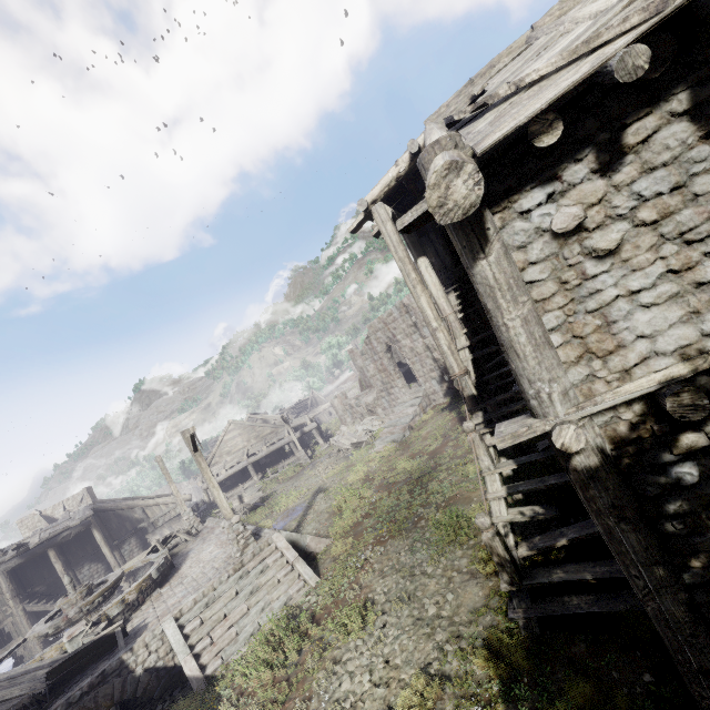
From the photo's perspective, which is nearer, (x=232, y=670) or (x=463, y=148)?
(x=463, y=148)

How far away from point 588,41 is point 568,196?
1.35 m

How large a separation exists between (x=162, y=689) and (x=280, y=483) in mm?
19235

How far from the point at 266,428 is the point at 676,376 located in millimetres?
34627

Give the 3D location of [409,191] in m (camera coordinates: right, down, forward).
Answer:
(1.66, -4.96, 10.76)

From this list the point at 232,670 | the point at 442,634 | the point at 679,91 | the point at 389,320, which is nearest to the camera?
the point at 679,91

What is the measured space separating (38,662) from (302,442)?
89.2 ft

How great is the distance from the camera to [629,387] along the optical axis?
3.60 metres

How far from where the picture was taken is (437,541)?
9938 mm

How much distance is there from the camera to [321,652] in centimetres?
817

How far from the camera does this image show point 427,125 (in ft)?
27.7

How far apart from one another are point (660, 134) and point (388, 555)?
1098 cm

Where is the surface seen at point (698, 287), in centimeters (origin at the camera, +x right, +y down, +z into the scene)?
(326, -64, 337)

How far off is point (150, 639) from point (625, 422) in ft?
41.7

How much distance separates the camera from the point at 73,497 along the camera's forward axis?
143 feet

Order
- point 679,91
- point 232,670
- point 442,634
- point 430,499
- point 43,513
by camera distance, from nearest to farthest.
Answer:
point 679,91 → point 442,634 → point 232,670 → point 430,499 → point 43,513

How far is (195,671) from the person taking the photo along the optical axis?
9.22m

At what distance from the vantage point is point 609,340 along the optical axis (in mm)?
3709

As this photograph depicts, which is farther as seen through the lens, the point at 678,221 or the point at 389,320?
the point at 389,320

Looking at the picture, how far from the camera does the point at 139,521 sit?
86.2 feet

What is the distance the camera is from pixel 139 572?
15273mm

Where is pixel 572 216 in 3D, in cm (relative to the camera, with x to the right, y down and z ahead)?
(222, -141, 362)
